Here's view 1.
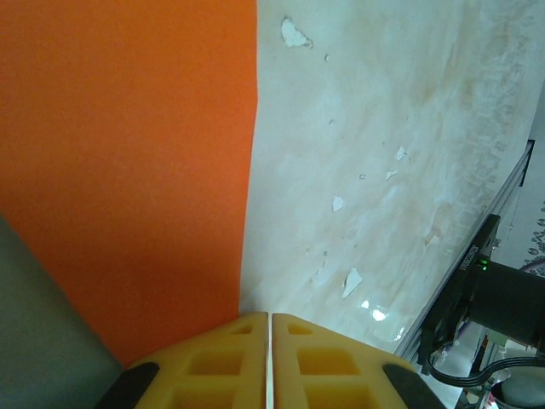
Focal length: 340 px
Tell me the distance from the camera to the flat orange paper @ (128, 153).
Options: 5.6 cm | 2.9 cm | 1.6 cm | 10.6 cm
5.6 cm
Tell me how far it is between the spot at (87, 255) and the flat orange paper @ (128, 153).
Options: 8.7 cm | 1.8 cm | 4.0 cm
1.8 cm
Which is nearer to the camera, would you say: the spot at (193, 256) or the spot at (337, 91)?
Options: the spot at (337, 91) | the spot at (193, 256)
the spot at (193, 256)
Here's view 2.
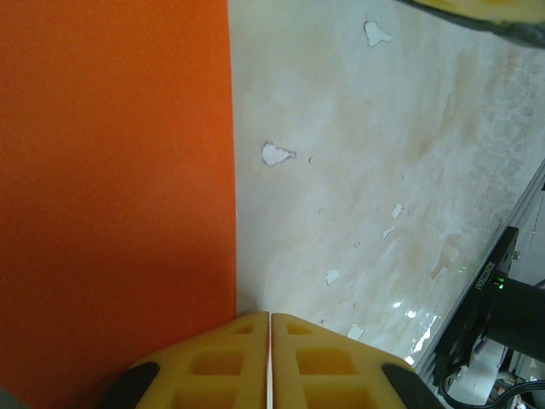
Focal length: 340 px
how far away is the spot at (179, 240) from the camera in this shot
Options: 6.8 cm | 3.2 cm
6.8 cm
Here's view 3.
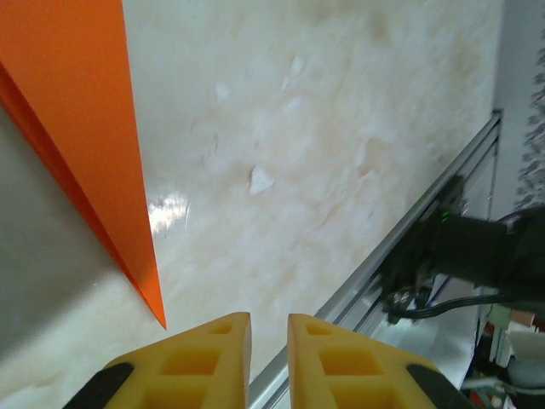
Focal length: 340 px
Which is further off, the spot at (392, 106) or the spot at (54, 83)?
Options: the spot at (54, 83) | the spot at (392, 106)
the spot at (392, 106)
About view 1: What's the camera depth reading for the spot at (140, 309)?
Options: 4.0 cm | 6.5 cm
6.5 cm
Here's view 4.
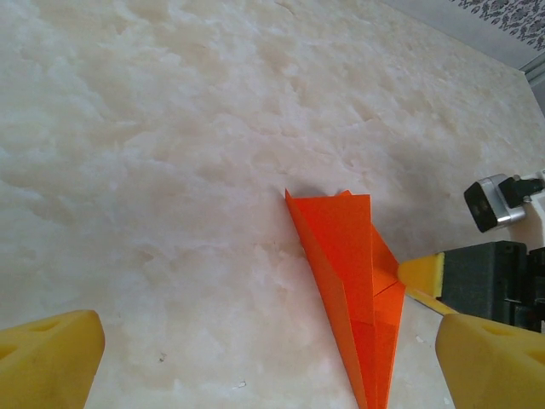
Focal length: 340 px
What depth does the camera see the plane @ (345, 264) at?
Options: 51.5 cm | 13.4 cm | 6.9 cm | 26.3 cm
26.3 cm
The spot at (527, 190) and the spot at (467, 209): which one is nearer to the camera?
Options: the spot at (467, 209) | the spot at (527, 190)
the spot at (527, 190)
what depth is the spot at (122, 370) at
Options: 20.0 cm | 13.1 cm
20.0 cm
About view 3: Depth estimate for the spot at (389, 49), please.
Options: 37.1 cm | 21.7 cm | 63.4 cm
21.7 cm
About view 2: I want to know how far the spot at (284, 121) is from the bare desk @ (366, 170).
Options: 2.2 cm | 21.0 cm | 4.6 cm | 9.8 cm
4.6 cm
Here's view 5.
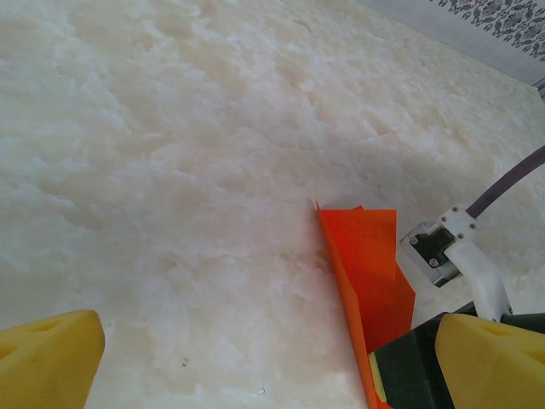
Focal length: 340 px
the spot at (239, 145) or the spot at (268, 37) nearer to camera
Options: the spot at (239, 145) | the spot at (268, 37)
the spot at (239, 145)
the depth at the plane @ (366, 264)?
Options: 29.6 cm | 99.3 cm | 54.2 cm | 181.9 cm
29.6 cm
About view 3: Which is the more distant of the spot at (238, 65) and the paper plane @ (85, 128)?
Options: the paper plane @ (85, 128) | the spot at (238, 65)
the spot at (238, 65)
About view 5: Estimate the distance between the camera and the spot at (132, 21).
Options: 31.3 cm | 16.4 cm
31.3 cm
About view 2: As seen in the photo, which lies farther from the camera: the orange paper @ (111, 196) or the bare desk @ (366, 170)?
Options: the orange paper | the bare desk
the bare desk
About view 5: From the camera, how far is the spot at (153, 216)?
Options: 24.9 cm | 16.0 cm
24.9 cm
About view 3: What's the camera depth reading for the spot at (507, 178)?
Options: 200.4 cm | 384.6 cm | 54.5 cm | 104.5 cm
54.5 cm
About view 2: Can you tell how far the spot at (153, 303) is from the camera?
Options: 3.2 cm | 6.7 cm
6.7 cm
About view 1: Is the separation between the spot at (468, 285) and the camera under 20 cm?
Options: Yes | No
No
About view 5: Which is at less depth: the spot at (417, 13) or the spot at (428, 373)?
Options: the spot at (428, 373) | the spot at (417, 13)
the spot at (428, 373)
